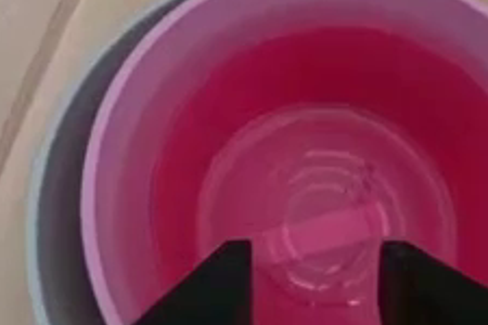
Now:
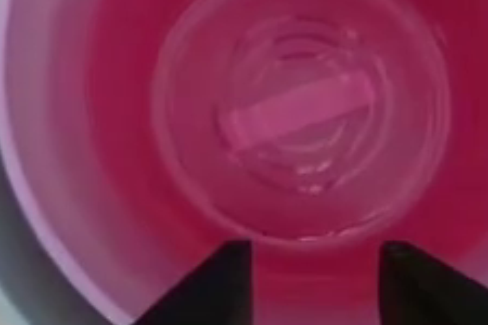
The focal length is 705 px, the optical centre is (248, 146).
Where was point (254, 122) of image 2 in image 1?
[285, 240]
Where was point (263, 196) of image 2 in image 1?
[286, 308]
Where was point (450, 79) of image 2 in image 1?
[457, 219]
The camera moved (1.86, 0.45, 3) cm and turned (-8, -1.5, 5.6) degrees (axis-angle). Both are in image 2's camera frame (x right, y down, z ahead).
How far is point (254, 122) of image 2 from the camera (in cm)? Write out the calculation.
In image 1: (285, 240)
Lens distortion: small
With the camera's turn undone = (285, 240) rotated by (8, 1.5, -5.6) degrees = (307, 136)
Shift in x = 307 − 254 = 53 px
Pixels from centre = 307 − 248 = 59 px
Depth = (focal length × move right − pixels from centre × move ahead) / shift = (705 × 1.86 − 59 × 3) / 53 = (1311.3 − 177) / 53 = 1134.3 / 53 = 21.4 cm
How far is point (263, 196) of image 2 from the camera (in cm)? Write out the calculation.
In image 1: (286, 308)
Lens distortion: small
With the camera's turn undone = (286, 308) rotated by (8, 1.5, -5.6) degrees = (314, 202)
Shift in x = 314 − 263 = 51 px
Pixels from centre = 314 − 248 = 66 px
Depth = (focal length × move right − pixels from centre × move ahead) / shift = (705 × 1.86 − 66 × 3) / 51 = (1311.3 − 198) / 51 = 1113.3 / 51 = 21.8 cm
